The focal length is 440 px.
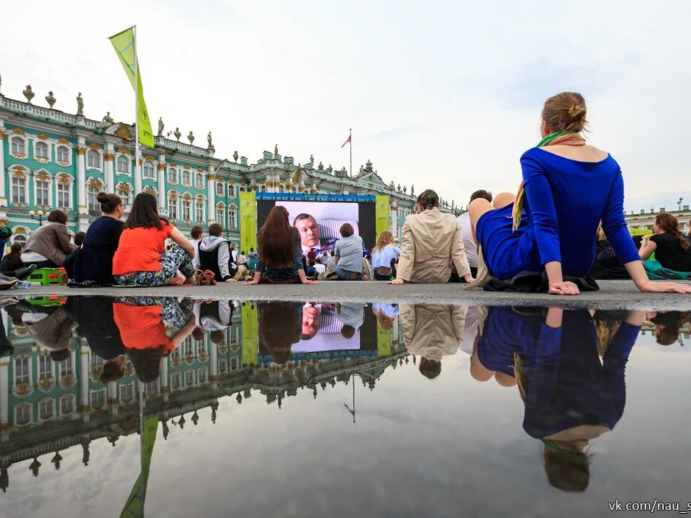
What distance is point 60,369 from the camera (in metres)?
1.16

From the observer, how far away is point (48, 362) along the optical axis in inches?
49.5

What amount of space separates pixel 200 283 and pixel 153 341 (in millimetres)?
5800

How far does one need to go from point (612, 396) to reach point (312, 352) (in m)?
0.81

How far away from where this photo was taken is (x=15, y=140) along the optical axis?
25.5 m

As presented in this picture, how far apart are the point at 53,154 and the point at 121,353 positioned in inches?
1246

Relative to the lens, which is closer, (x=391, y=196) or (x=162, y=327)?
(x=162, y=327)

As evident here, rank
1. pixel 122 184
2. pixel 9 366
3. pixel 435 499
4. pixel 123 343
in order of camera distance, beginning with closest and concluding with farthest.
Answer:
pixel 435 499 < pixel 9 366 < pixel 123 343 < pixel 122 184

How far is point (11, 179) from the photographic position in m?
25.2

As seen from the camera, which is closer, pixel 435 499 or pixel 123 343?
pixel 435 499

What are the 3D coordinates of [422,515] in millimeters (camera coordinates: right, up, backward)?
(80, -265, -459)

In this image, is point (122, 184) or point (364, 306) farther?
point (122, 184)

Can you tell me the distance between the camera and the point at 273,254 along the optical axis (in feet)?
19.8

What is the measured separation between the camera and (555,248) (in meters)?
2.94

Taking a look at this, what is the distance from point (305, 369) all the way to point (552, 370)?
578 mm

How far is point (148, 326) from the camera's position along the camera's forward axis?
1.87 m

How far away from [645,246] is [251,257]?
1235 cm

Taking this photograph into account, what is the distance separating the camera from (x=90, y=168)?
28.5 m

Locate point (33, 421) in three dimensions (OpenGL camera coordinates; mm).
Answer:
(-554, -288, -782)

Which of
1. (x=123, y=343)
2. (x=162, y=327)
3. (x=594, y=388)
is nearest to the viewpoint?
(x=594, y=388)

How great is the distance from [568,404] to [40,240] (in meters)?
8.65

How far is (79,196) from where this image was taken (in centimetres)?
2769

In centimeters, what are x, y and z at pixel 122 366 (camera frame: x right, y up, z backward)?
(-57, -28, -113)
